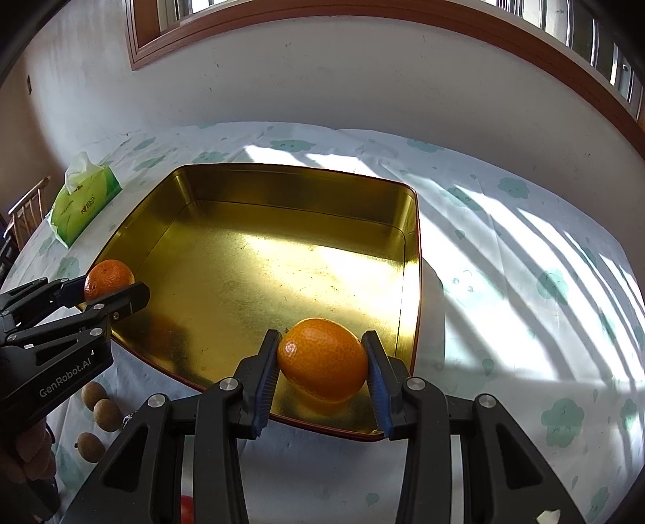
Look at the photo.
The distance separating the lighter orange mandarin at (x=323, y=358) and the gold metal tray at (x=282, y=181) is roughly 0.168 m.
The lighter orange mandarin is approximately 0.035 m in width.
